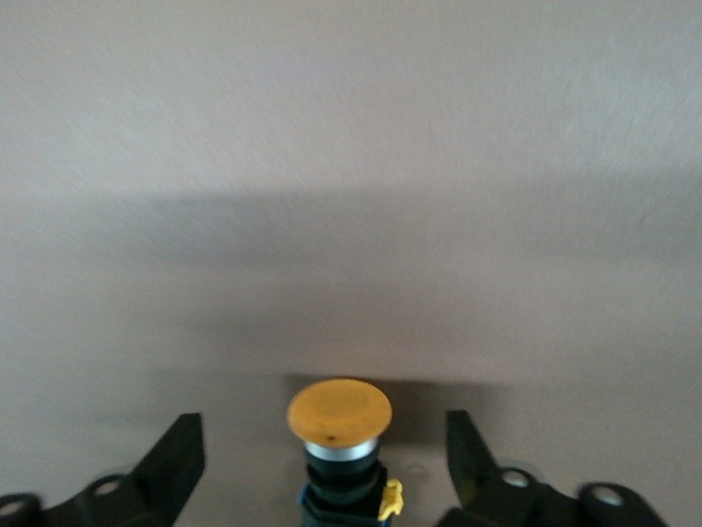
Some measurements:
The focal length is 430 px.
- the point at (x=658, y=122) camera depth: 135 millimetres
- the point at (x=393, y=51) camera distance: 146 millimetres
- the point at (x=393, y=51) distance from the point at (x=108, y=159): 120 millimetres
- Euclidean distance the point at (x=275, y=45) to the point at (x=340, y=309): 100 millimetres
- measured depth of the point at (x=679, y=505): 160 millimetres
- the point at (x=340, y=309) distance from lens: 170 millimetres
